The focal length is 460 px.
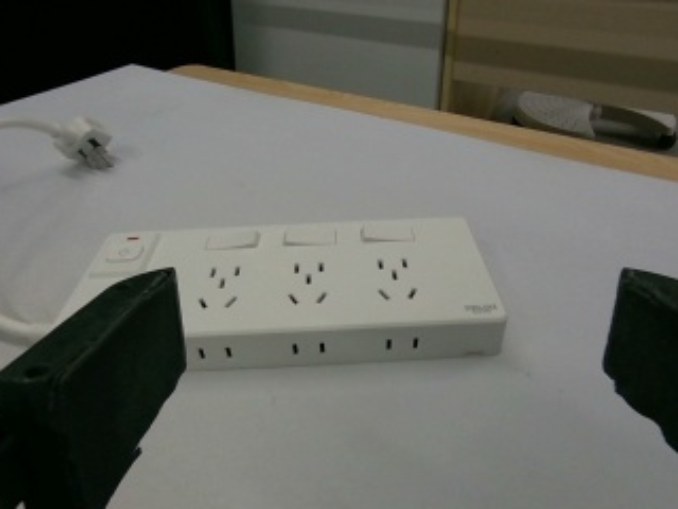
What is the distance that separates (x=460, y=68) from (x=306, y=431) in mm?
1472

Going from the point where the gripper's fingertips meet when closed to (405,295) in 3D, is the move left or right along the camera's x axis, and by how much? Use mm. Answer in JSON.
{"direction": "right", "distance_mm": 21}

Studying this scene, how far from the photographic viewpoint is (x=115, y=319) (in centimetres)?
7.3

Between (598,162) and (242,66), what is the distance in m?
1.694

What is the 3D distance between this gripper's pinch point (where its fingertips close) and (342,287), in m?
0.117

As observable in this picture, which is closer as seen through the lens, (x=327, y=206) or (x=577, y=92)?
(x=327, y=206)

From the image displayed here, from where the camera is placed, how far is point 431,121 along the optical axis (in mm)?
497

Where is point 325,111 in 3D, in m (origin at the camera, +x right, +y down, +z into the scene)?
(-0.014, -0.150, 0.483)

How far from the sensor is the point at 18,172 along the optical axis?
0.398 meters

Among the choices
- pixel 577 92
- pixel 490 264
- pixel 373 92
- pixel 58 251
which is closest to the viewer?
pixel 490 264

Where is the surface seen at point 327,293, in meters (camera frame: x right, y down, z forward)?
(-0.005, 0.019, 0.225)

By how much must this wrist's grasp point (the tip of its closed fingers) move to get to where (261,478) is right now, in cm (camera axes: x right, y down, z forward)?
(-4.1, 8.0, 6.6)

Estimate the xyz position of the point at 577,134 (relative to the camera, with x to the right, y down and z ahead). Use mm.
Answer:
(864, -434, 1636)

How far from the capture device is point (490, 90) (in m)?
1.841

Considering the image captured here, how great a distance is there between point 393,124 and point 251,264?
261 mm

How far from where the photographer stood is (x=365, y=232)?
10.37 inches

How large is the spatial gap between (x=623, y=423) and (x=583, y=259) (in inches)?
4.46

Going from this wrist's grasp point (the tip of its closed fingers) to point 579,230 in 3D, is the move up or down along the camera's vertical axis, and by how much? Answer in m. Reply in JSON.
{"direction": "up", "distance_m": 0.023}

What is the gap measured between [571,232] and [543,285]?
62 mm

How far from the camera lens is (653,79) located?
120.1cm

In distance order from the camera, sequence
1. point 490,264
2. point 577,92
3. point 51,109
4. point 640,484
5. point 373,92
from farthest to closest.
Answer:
point 373,92 → point 577,92 → point 51,109 → point 490,264 → point 640,484

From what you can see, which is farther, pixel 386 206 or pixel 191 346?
pixel 386 206

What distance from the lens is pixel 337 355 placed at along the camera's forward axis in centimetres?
21.7

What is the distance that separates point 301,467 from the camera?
0.181m

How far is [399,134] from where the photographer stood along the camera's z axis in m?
0.427

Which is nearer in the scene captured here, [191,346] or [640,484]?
[640,484]
